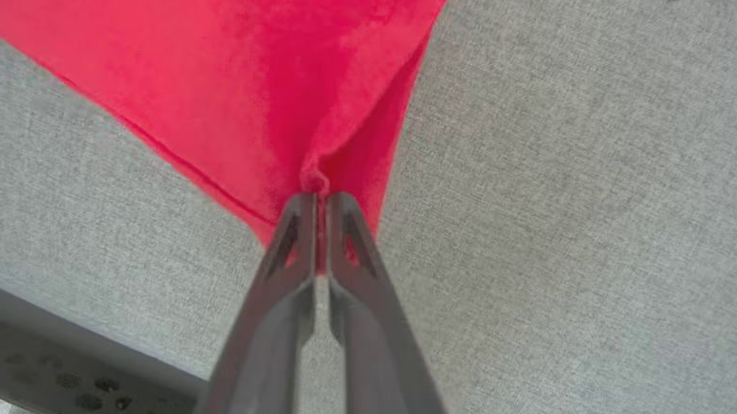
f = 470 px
1. point (433,174) further than 3.2 in from cam
Yep.
2. So how far away from us is point (610,24) in this picture (inches)?
6.2 in.
3. Point (85,103) — depth (inches)?
6.3 in.
4. dist point (442,42) to point (610,24) (inches)?
2.2 in.
